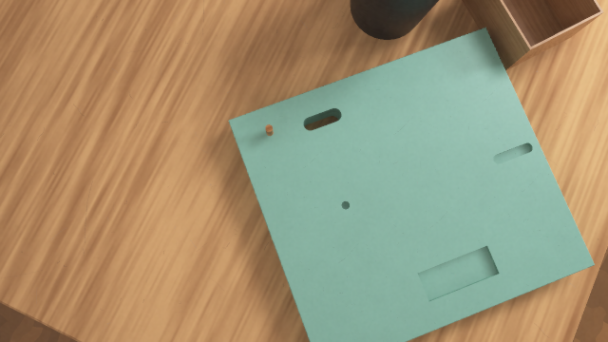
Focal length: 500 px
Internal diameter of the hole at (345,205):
0.6 centimeters
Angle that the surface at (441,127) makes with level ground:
0 deg
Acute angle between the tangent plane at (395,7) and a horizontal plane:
83 deg
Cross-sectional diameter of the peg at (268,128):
0.5 centimeters
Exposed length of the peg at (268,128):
1.3 centimeters
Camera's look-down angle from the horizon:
81 deg
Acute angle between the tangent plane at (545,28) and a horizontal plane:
0 deg
